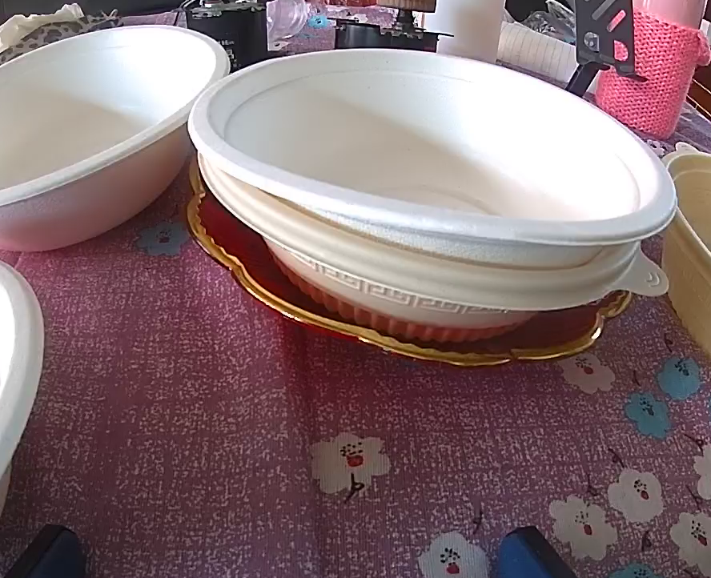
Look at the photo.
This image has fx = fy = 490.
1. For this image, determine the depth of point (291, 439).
about 4.8 inches
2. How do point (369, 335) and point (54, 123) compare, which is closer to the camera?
point (369, 335)
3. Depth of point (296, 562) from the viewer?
about 3.8 inches
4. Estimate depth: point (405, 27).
about 9.7 inches
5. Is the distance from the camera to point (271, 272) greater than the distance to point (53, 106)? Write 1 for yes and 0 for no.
0
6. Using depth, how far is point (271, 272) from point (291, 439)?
about 1.8 inches
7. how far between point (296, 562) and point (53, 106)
about 9.7 inches
